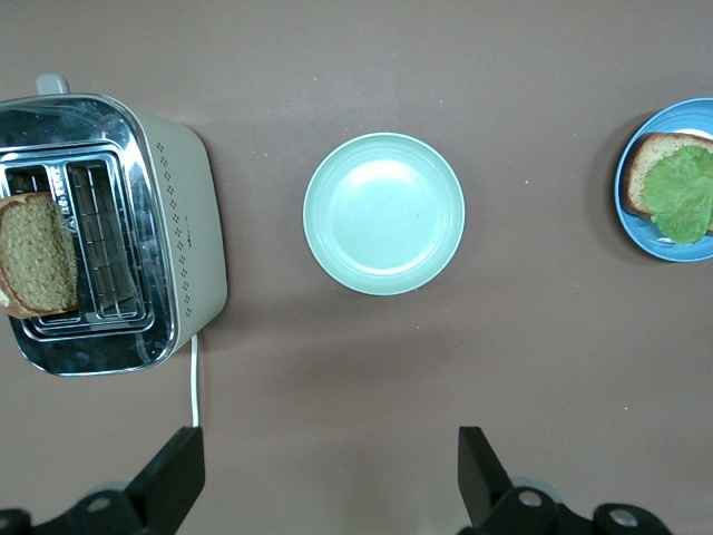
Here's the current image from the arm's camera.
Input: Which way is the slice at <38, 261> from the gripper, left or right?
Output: I'd say left.
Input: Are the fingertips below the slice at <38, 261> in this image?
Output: Yes.
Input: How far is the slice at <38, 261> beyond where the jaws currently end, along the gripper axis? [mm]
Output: About 210 millimetres, forward only.
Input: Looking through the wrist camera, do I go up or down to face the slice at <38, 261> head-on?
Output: It's up.
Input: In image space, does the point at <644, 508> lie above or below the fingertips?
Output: The point at <644, 508> appears below the fingertips in the picture.
